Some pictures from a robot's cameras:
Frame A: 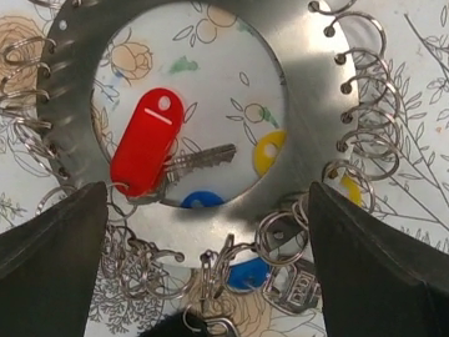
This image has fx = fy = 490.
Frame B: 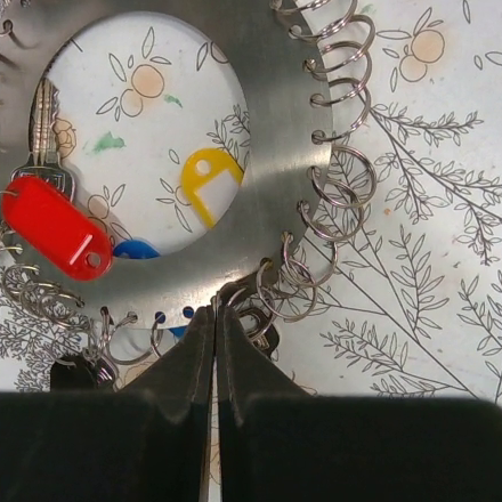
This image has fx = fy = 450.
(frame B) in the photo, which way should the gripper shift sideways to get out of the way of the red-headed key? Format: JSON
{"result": "right"}
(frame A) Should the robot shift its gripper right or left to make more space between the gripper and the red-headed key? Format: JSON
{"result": "right"}
